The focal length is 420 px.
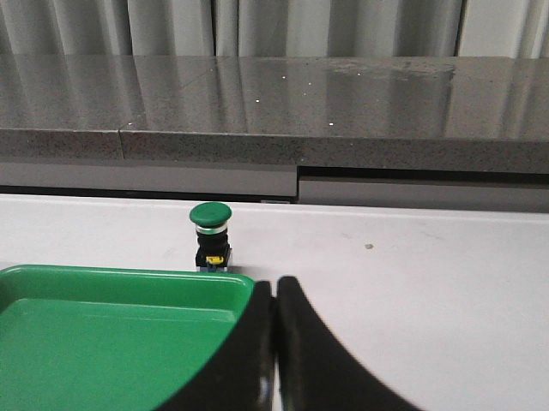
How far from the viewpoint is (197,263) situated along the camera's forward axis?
0.395 metres

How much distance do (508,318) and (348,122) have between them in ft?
0.957

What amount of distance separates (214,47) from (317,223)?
67.2 centimetres

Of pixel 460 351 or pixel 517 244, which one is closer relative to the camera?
pixel 460 351

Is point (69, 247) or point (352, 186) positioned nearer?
point (69, 247)

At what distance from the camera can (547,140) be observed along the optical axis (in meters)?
0.483

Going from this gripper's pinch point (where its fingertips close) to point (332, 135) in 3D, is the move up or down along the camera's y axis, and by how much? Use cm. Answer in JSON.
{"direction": "up", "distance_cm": 10.4}

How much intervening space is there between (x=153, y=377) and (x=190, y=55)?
0.849 meters

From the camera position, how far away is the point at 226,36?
3.284ft

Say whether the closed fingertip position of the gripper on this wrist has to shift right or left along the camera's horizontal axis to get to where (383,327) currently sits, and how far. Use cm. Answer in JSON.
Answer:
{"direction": "right", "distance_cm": 9.1}

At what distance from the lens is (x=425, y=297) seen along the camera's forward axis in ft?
1.291

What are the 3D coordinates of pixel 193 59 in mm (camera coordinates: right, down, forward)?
(-179, -312, 972)

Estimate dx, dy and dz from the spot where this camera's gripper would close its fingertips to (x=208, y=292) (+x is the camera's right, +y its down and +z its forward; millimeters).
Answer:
(-59, 55, 261)

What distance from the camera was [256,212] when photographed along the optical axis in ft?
1.767

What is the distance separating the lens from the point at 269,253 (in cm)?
46.0

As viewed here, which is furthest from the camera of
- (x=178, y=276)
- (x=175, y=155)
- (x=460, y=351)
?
(x=175, y=155)

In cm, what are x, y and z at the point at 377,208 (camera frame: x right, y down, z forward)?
(13.5, 1.7, 54.3)

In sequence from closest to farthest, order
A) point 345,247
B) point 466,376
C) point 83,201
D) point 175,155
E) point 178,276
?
point 466,376
point 178,276
point 345,247
point 175,155
point 83,201

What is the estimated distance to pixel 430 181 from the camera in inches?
21.15

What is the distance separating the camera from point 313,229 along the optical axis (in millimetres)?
499

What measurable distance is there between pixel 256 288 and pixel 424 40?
1050 millimetres

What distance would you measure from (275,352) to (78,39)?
1111 mm

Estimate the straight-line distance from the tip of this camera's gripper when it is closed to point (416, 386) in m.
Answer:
0.241

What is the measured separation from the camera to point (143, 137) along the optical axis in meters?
0.528

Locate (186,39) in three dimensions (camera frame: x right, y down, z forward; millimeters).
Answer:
(-199, -365, 994)

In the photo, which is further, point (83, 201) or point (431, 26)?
point (431, 26)

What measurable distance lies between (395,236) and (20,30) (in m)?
0.998
